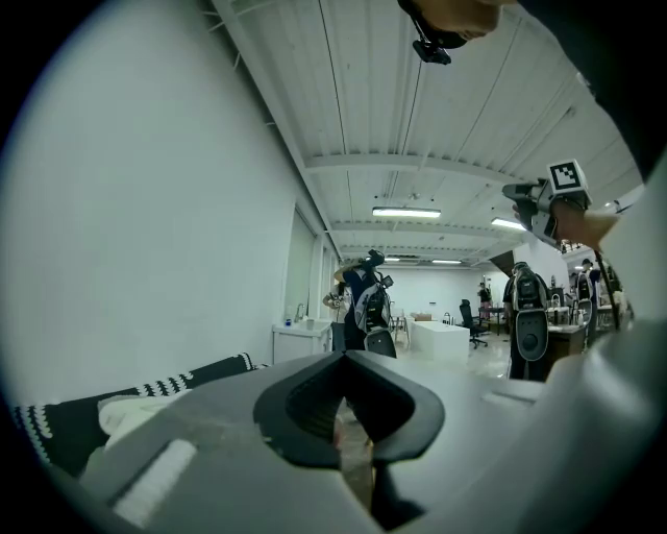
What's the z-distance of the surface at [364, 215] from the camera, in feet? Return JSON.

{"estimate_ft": 10.1}

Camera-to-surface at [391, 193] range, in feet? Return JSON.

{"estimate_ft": 7.7}

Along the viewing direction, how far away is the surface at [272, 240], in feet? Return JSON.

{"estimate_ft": 4.8}

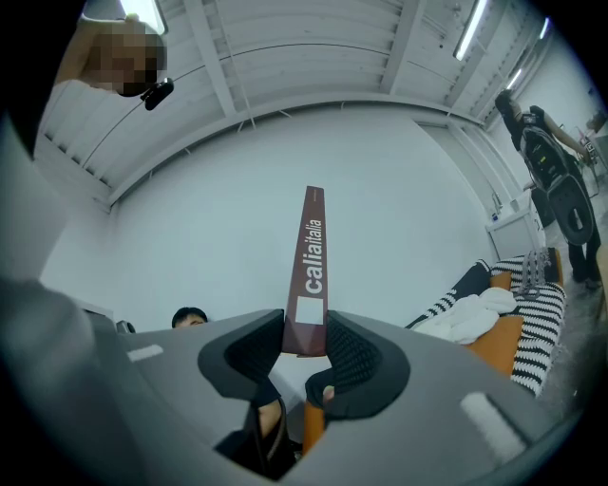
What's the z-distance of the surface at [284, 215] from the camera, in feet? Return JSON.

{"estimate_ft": 2.8}

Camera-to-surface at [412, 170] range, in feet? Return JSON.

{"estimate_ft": 3.2}

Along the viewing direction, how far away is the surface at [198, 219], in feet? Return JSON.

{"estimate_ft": 2.8}

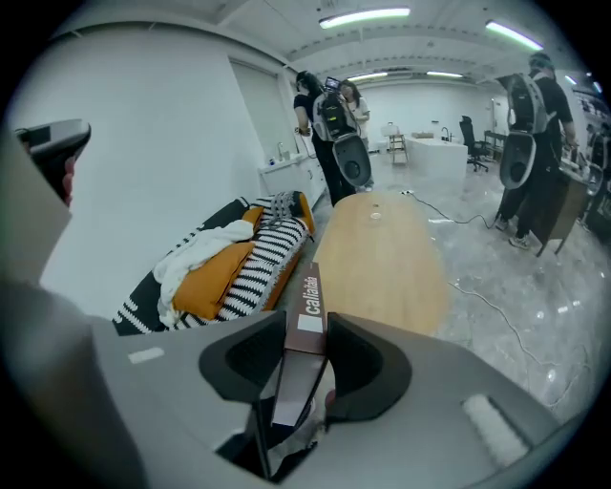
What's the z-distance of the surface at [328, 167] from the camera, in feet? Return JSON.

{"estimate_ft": 4.1}

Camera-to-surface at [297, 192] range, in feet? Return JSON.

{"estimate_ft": 3.6}

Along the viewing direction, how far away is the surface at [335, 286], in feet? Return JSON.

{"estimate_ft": 1.5}

